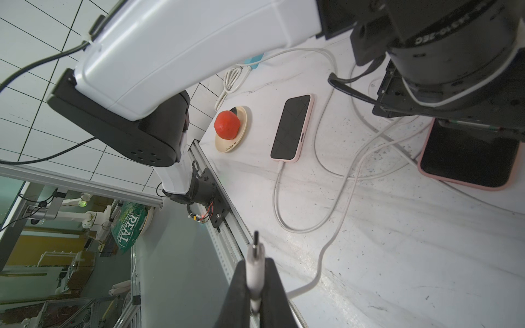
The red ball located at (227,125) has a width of 0.07 metres.
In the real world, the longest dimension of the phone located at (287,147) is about 0.15 metres.
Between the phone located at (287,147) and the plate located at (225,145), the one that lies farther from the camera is the plate.
